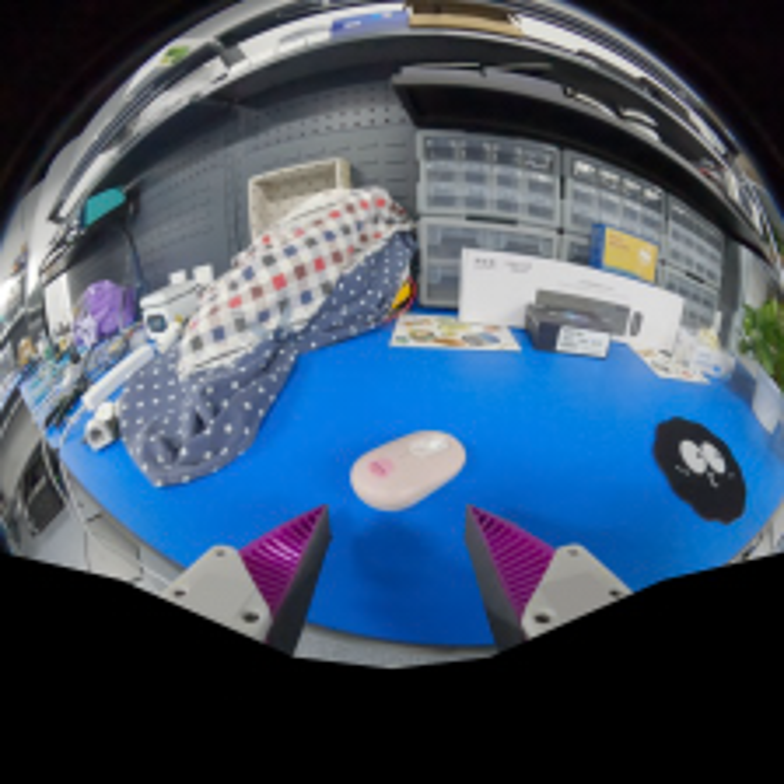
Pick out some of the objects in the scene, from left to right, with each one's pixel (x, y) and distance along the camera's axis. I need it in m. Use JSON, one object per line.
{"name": "checkered polka dot cloth", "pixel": [176, 428], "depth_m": 0.305}
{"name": "woven basket", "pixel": [274, 194], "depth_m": 0.655}
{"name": "checkered polka dot cloth", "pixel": [278, 281], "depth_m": 0.402}
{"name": "pink computer mouse", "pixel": [390, 477], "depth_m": 0.221}
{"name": "illustrated paper card", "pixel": [411, 330], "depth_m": 0.533}
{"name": "clear plastic drawer cabinet", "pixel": [442, 243], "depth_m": 0.547}
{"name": "clear plastic drawer cabinet", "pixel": [460, 173], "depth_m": 0.465}
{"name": "clear plastic drawer cabinet", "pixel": [572, 246], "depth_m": 0.488}
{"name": "small black box", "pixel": [582, 334], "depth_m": 0.432}

